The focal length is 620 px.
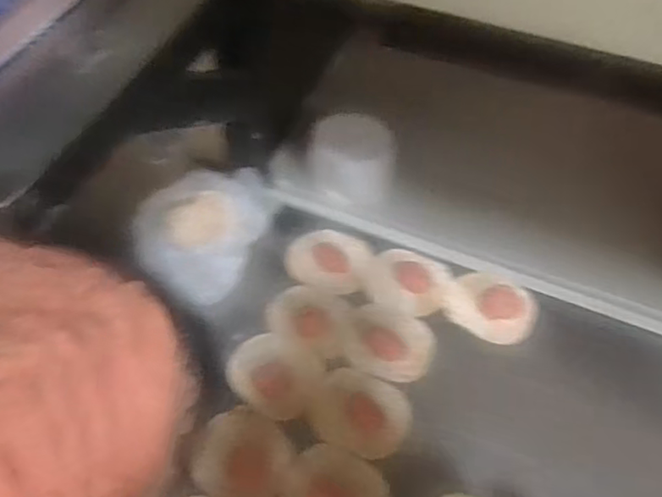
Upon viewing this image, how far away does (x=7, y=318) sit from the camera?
0.413 metres

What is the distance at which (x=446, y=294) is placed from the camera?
25.13 inches

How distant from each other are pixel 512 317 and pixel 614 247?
0.420 meters

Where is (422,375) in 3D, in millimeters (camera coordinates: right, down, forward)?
(85, 119, 597)

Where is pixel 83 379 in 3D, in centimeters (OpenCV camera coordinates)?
(-16.9, 8.9, 42.1)

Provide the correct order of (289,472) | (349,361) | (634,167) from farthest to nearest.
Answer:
(634,167) → (349,361) → (289,472)

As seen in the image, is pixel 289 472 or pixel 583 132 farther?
pixel 583 132

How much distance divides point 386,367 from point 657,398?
0.788ft

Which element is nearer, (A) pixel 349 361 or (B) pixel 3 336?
(B) pixel 3 336

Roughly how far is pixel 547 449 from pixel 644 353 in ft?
0.445

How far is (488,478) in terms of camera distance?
54.6 centimetres

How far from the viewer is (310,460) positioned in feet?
1.726

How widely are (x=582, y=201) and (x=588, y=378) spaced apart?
451 mm

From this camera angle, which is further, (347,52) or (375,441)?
(347,52)

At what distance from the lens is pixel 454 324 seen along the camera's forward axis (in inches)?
24.43

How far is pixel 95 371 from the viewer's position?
16.85 inches

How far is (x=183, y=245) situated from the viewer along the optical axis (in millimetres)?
626

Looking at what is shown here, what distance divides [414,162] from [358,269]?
1.334 ft

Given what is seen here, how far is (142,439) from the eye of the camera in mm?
446

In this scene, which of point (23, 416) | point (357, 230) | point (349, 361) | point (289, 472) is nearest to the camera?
point (23, 416)

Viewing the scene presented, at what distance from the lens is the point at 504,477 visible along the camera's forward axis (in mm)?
547

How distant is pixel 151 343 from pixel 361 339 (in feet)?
0.728

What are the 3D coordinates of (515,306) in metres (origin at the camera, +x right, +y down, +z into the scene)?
(0.182, 0.057, 0.630)
